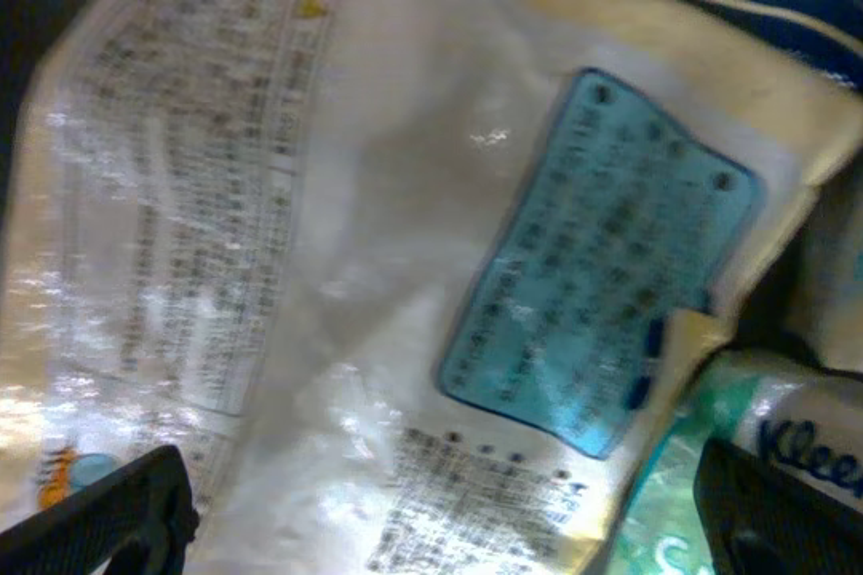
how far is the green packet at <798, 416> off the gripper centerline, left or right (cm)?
right by 6.1

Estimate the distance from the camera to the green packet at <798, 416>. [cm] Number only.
8.8

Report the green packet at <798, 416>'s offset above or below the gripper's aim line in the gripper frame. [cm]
up by 1.4

